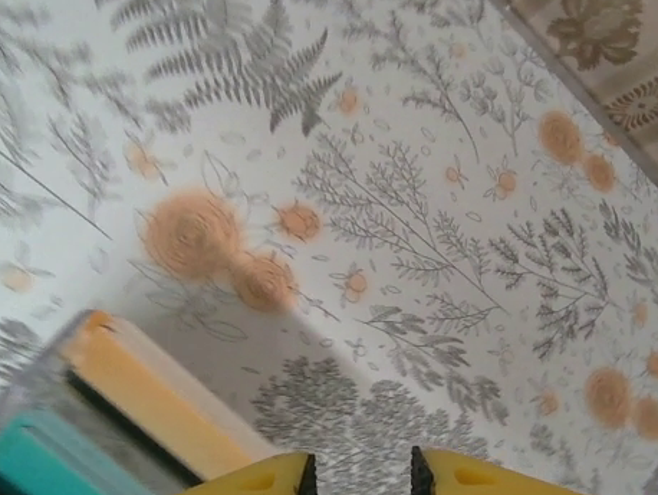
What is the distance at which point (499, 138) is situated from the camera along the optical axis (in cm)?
36.9

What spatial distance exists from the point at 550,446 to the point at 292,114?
0.250 m

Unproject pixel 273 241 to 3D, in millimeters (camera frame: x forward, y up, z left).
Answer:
(294, 3, 28)

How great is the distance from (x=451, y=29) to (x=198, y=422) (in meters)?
0.304

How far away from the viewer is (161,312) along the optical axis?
26.5cm

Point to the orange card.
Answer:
(148, 386)

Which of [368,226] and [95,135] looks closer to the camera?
[95,135]

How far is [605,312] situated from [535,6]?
23.0 centimetres

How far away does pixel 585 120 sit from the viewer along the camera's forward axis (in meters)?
0.405

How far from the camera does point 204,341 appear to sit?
0.884ft

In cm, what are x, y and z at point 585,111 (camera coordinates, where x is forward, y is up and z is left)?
(40.7, 10.1, -19.0)

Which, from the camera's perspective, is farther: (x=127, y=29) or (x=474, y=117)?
(x=474, y=117)

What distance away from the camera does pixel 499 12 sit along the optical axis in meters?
0.395

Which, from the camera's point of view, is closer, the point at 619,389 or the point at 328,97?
the point at 328,97

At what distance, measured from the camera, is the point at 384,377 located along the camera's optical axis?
300 millimetres

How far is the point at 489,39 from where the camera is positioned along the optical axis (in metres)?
0.385

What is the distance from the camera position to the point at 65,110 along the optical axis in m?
0.270

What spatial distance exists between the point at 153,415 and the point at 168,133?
0.149 metres
